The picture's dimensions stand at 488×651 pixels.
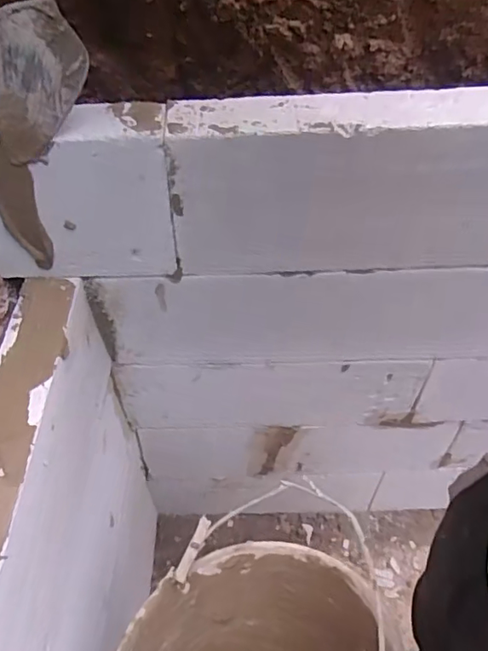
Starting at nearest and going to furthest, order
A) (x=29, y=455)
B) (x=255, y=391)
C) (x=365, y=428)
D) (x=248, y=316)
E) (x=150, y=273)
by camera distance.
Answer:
(x=29, y=455) → (x=150, y=273) → (x=248, y=316) → (x=255, y=391) → (x=365, y=428)

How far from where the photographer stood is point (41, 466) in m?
0.552

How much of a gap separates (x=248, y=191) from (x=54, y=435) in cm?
34.9

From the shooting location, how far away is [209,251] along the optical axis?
25.96 inches

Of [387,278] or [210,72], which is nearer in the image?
[210,72]

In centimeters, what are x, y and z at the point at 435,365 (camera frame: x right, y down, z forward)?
(29.8, 6.3, 86.8)

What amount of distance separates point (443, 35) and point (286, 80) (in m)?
0.166

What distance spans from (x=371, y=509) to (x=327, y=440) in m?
0.333

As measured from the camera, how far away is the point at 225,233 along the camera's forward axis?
640 mm

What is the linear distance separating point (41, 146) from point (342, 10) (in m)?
0.340

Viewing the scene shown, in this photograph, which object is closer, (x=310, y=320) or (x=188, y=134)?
(x=188, y=134)

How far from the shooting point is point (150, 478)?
1.101 meters

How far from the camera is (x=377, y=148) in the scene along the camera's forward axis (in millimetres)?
562

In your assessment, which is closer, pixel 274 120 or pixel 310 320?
pixel 274 120

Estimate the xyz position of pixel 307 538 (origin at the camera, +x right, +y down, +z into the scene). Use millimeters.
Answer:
(141, 492, 1251)

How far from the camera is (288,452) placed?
1.070 metres

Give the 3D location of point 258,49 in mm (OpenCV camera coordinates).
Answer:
(13, -296, 578)

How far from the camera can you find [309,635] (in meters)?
0.673

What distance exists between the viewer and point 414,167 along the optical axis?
0.581 meters

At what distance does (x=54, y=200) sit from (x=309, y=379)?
1.590 feet

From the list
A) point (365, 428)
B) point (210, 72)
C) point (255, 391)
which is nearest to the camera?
point (210, 72)

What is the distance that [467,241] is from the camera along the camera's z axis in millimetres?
669

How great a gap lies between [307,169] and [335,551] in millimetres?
957
